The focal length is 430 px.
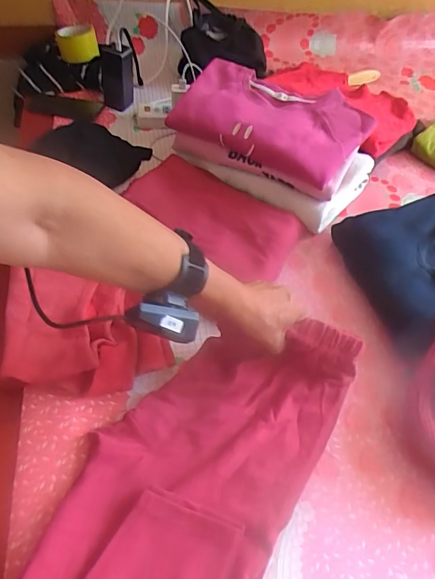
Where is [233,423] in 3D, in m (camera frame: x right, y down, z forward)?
(0.021, 0.173, 0.555)

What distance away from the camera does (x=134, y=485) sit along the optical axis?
0.504 meters

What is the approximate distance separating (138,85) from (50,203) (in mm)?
860

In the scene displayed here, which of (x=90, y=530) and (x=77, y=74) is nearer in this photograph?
(x=90, y=530)

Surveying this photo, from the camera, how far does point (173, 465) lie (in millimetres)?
525

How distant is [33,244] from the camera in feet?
1.061

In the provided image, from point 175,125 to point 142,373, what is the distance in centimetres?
48.5

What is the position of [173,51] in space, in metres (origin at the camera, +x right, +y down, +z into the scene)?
(-0.111, -0.599, 1.090)

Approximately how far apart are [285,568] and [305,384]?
0.211 meters

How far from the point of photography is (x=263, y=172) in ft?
2.556

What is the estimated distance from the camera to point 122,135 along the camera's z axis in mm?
962

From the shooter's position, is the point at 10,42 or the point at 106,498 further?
the point at 10,42

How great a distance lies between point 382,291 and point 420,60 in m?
1.006

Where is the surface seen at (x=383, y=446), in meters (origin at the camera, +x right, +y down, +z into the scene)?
(0.217, 0.205, 0.566)

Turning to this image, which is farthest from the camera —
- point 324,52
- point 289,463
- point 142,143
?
point 324,52

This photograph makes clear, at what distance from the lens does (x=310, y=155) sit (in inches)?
28.91

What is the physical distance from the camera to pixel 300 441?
55.9 cm

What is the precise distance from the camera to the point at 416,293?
670mm

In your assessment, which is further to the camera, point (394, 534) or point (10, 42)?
point (10, 42)

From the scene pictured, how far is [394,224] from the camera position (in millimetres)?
747

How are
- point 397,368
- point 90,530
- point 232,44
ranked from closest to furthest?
1. point 90,530
2. point 397,368
3. point 232,44

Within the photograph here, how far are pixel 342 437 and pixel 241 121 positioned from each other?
1.777 ft

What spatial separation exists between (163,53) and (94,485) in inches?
40.86
